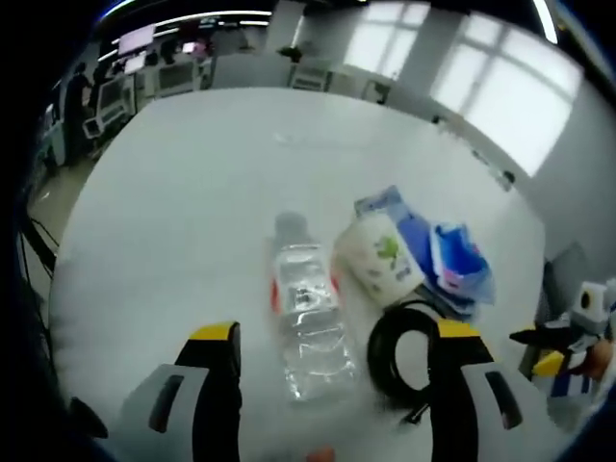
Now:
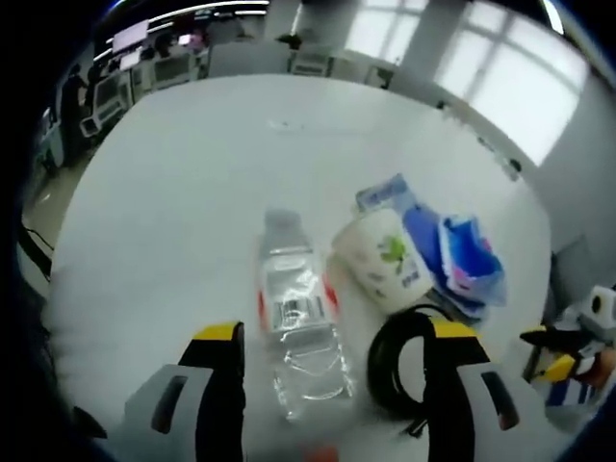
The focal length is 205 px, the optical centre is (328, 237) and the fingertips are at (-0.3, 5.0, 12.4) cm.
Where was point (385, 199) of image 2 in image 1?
[381, 208]
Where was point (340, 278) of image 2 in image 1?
[341, 277]
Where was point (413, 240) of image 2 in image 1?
[406, 243]
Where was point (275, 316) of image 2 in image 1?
[287, 301]
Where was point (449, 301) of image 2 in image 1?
[440, 299]
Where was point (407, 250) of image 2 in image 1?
[400, 250]
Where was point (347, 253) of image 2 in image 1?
[348, 252]
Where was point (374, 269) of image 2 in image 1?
[372, 266]
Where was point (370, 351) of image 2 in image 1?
[369, 344]
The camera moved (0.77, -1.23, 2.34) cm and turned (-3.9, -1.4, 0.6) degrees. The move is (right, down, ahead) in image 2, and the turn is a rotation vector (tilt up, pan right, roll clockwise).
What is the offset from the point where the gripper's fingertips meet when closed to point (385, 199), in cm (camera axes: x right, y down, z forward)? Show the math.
Same point in image 1: (381, 208)
Lens distortion: small
Without the rotation = (381, 208) rotated by (3.9, 1.4, -0.6) degrees = (387, 193)
Shift in y = 193 - 199 = -6 px, too small to triangulate
Estimated depth ~ 26.3 cm
Right of the camera ~ 7.7 cm
Down from the camera ~ -5.0 cm
From the fingertips = (right, down, depth) - fingertips = (7.7, -5.0, 26.3) - (-0.3, 5.0, 12.4) = (8.0, -10.0, 13.9) cm
Between the fingers? no
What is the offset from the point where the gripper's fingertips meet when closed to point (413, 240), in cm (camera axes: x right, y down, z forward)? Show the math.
Same point in image 1: (406, 243)
Lens distortion: too large to triangulate
Estimated depth ~ 23.4 cm
Right of the camera ~ 10.4 cm
Down from the camera ~ 0.4 cm
From the fingertips = (right, down, depth) - fingertips = (10.4, 0.4, 23.4) - (-0.3, 5.0, 12.4) = (10.7, -4.6, 11.0) cm
Between the fingers? no
